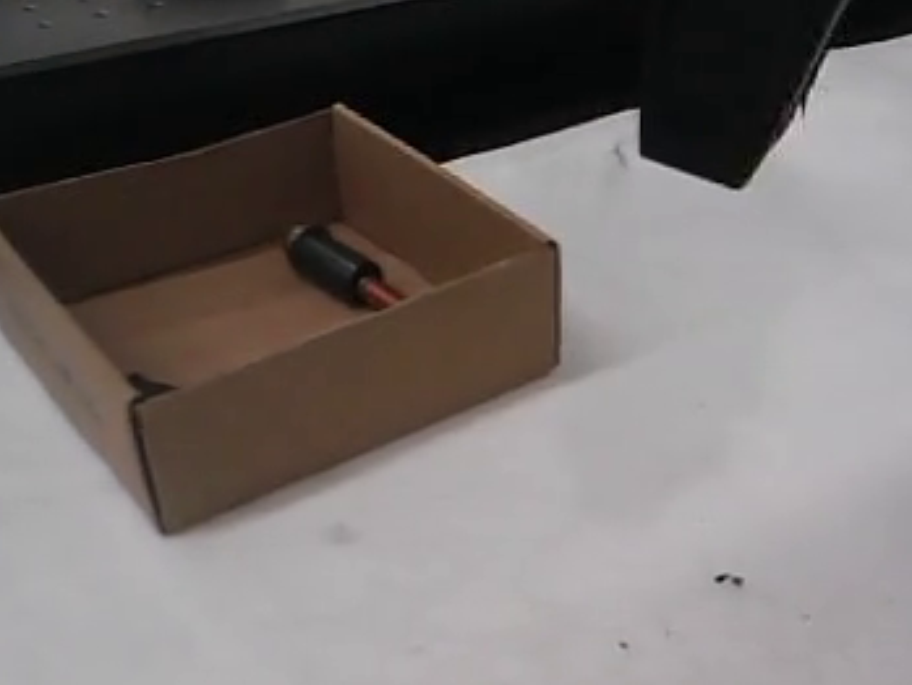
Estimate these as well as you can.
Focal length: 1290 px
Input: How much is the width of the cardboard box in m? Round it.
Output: 0.16 m
